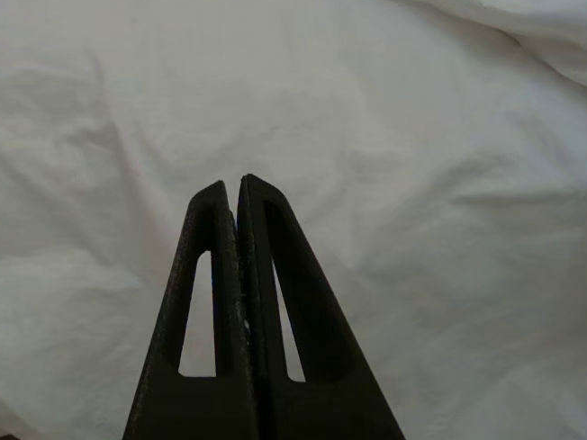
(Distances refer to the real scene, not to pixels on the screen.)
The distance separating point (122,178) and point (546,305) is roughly 32.5 centimetres.
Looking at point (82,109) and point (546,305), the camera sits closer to point (82,109).
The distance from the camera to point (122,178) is 40.4 centimetres.
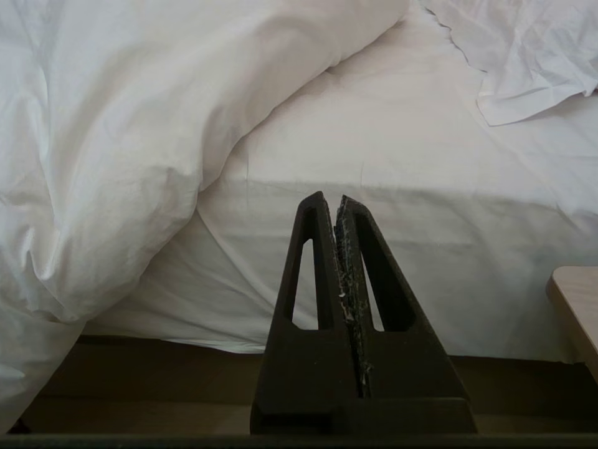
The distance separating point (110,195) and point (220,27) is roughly 19.0 centimetres.
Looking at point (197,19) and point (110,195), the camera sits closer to point (110,195).
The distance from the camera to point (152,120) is 35.1 centimetres.
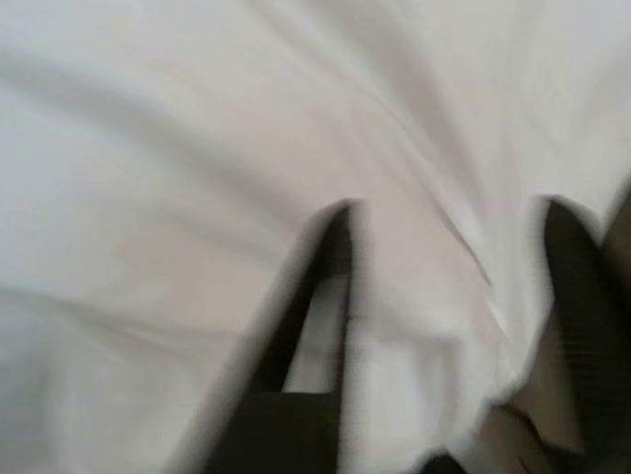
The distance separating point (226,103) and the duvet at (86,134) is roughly 5.3 centimetres.
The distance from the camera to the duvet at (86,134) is 23.7 centimetres.
